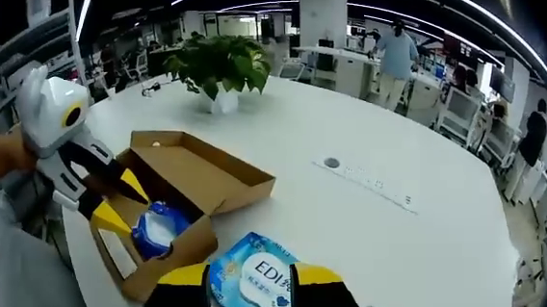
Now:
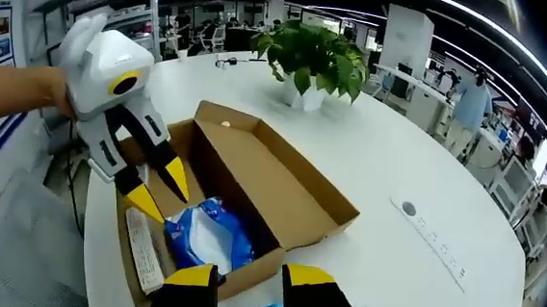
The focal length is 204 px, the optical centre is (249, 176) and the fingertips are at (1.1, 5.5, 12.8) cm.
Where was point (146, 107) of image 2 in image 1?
[90, 138]
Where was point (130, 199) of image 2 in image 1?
[97, 216]
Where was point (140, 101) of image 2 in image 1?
[83, 135]
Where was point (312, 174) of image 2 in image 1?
[230, 160]
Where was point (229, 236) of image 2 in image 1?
[173, 222]
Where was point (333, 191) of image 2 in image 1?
[247, 167]
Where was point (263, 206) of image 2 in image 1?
[189, 193]
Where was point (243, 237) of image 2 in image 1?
[182, 219]
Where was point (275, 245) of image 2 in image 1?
[201, 215]
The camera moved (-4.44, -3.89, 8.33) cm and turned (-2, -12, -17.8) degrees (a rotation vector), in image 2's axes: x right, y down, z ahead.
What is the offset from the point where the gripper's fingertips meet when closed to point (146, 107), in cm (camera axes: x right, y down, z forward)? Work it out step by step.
Match in image 1: (90, 138)
Lens distortion: too large to triangulate
Estimated depth: about 18.1 cm
Right of the camera: about -10.5 cm
Down from the camera: about -7.1 cm
From the fingertips = (right, down, depth) - fingertips = (-10.5, -7.1, 18.1) - (1.1, 5.5, 12.8) = (-11.6, -12.6, 5.3) cm
Between the fingers? no
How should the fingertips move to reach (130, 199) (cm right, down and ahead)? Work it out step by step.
Match in image 1: (97, 216)
Lens distortion: too large to triangulate
Estimated depth: about 16.6 cm
Right of the camera: about -11.1 cm
Down from the camera: about 2.2 cm
From the fingertips = (right, down, depth) - fingertips = (-11.1, 2.2, 16.6) - (1.1, 5.5, 12.8) = (-12.2, -3.3, 3.8) cm
Between the fingers? no
